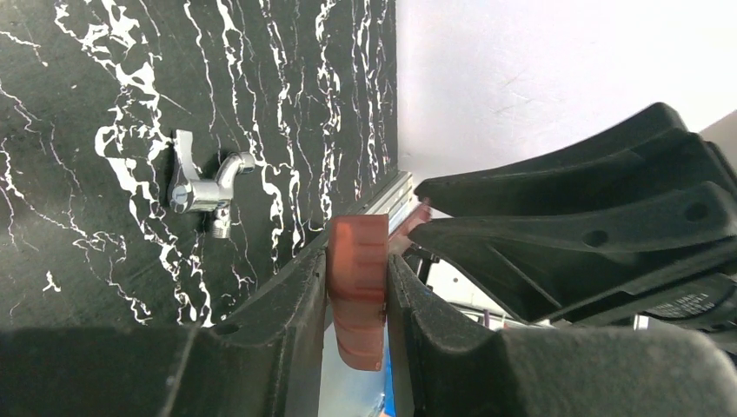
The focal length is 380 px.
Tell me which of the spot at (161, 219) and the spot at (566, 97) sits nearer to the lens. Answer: The spot at (161, 219)
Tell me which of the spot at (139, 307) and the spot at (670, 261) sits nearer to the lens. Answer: The spot at (670, 261)
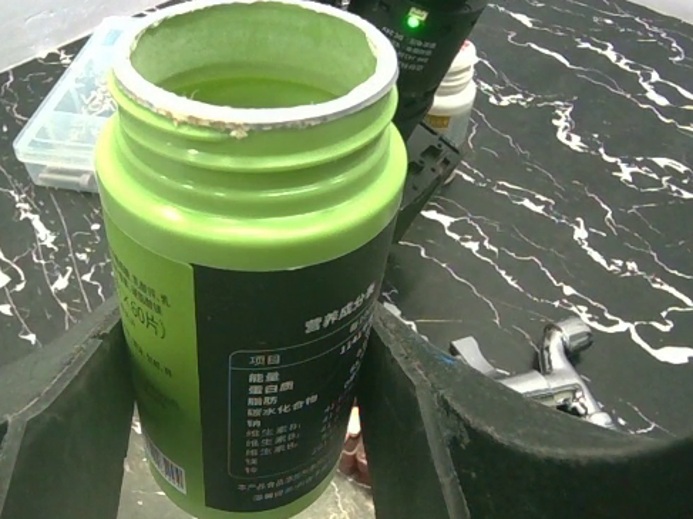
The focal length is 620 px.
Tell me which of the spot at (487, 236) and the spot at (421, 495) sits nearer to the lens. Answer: The spot at (421, 495)
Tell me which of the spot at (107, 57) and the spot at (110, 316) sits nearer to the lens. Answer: The spot at (110, 316)
